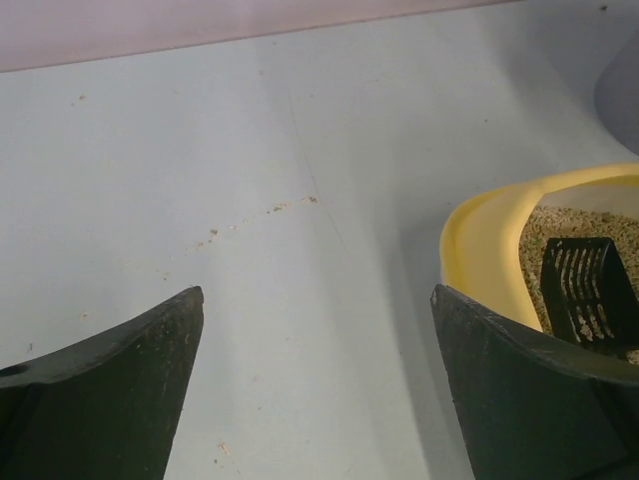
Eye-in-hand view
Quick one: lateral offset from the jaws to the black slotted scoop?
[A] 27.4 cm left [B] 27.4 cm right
B
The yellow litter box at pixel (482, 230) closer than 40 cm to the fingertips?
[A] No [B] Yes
B
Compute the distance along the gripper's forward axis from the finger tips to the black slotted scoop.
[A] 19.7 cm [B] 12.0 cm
B
